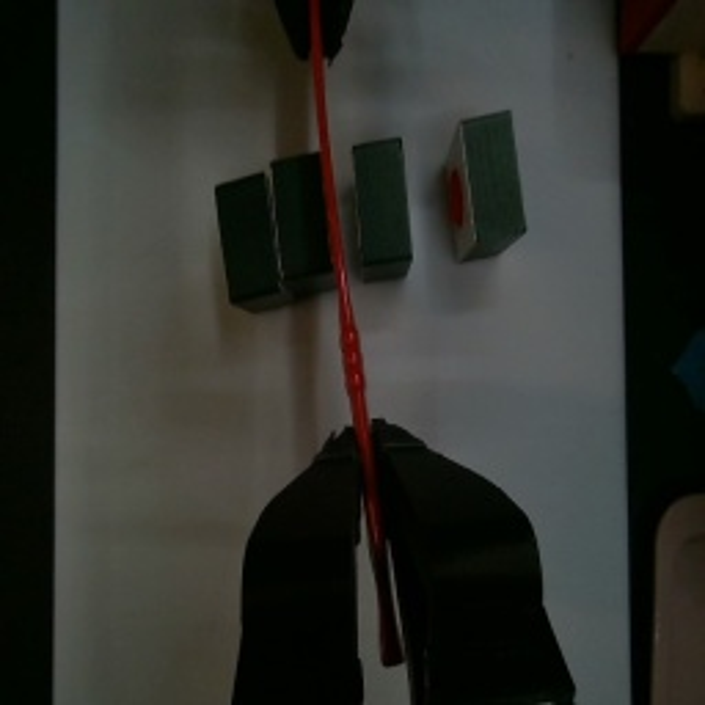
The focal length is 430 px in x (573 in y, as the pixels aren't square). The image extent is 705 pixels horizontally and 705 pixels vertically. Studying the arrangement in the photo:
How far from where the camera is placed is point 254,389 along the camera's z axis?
0.756ft

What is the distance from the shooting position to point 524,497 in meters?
0.223

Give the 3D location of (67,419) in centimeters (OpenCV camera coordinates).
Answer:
(-15.7, 2.7, 23.2)

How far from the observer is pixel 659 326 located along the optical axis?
0.223m

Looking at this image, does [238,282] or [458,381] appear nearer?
[238,282]

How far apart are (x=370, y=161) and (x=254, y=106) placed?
0.091 metres

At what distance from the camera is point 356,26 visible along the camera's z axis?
0.237m

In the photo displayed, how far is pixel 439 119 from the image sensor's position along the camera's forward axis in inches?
9.20

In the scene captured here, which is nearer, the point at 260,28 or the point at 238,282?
the point at 238,282

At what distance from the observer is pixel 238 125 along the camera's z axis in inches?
9.35

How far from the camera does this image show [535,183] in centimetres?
23.0

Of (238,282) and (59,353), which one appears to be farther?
(59,353)

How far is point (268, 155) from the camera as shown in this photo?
0.236 m

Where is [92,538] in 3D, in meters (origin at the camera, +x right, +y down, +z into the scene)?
(-0.142, 0.075, 0.229)

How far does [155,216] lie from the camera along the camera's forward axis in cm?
23.7

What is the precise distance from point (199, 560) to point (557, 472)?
19.1 centimetres

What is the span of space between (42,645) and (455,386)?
0.242 m

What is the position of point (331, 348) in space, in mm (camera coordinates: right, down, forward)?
(-13, -2, 228)

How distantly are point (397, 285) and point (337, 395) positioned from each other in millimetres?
54

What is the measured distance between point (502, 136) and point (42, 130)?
0.812ft

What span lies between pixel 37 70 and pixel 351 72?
179 millimetres
